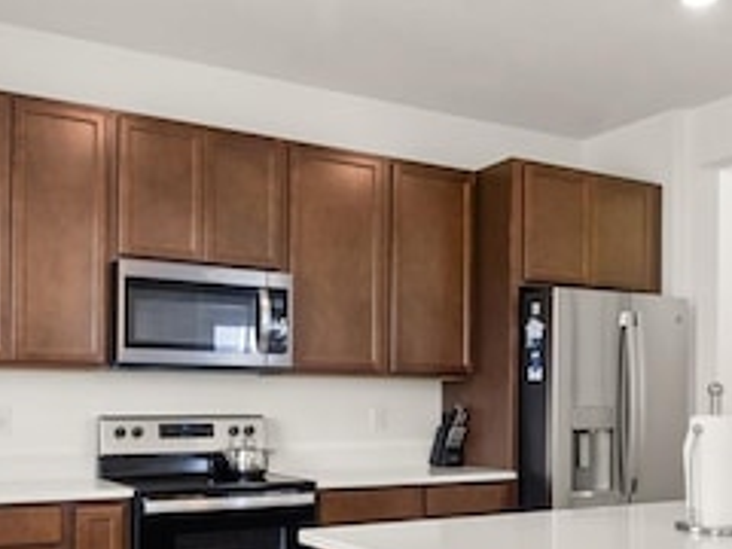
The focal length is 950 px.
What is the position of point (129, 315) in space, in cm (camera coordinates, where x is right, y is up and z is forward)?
(-93, -18, 382)

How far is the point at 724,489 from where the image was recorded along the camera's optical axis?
2.08 metres

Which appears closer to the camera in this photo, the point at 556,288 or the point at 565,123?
the point at 556,288

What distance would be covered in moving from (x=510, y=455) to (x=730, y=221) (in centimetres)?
276

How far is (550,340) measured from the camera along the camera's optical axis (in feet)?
14.3

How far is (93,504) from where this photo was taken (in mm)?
3361

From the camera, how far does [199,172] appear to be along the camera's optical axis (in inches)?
160

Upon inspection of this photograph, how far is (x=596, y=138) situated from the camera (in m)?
5.50

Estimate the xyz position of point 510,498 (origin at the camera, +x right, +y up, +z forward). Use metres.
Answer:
(0.69, -1.06, 4.33)

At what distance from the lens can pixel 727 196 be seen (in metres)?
6.27

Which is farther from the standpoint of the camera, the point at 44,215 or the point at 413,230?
the point at 413,230

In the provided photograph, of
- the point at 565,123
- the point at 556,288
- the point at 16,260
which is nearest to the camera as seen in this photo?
the point at 16,260

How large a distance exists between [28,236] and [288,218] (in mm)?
1090

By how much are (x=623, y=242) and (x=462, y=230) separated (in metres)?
0.84

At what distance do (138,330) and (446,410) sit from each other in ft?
5.79

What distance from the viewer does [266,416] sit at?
4.42m

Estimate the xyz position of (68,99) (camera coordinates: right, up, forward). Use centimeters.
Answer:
(-123, 70, 415)

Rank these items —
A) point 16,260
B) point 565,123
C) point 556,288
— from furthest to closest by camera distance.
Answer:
point 565,123, point 556,288, point 16,260

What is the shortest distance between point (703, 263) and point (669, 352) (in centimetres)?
51

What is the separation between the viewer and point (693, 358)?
4746 millimetres

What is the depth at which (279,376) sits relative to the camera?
4.45 m

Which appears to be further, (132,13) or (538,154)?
(538,154)

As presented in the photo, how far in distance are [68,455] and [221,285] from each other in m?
0.97
